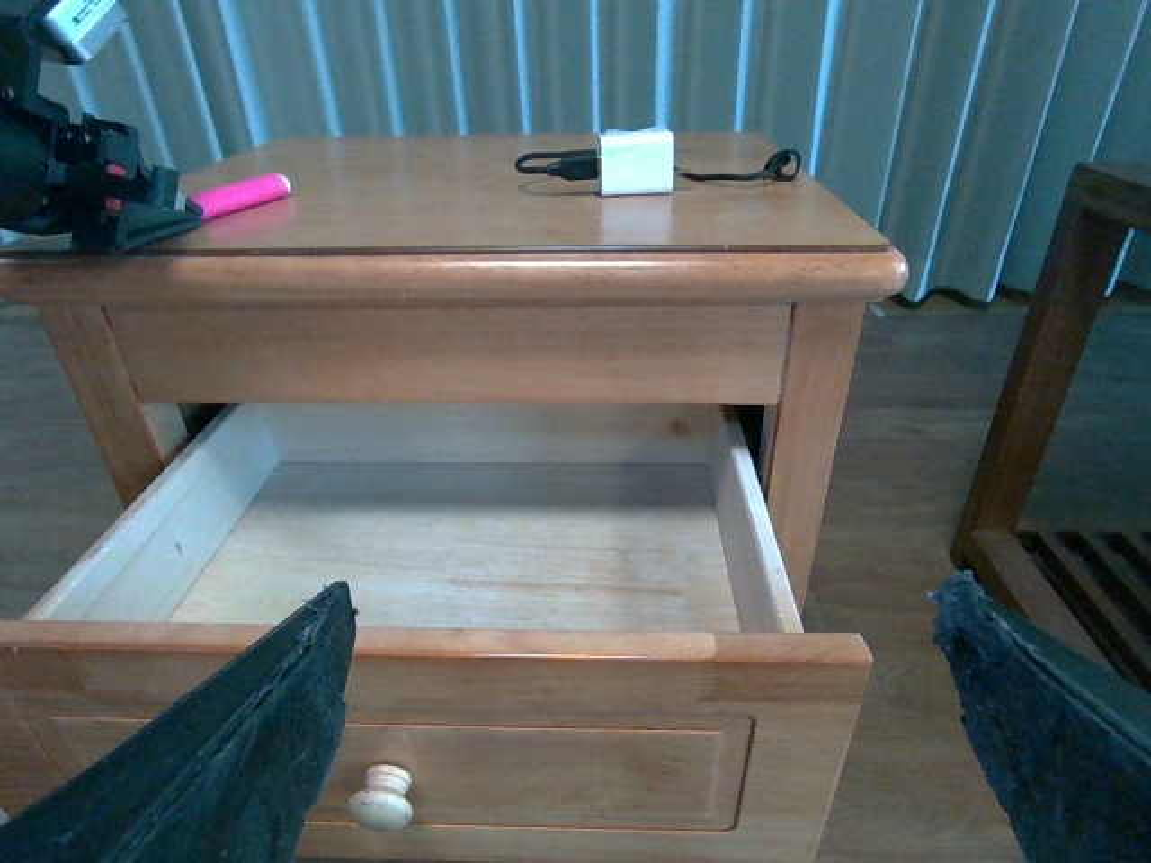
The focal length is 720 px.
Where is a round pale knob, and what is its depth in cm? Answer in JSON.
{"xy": [382, 809], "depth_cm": 27.7}
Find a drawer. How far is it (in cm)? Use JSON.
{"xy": [594, 678], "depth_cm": 26.1}
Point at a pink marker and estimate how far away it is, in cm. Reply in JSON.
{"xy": [218, 202], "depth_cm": 42.5}
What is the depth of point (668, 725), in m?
0.273
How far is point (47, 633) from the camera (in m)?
0.272
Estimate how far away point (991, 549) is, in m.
0.843
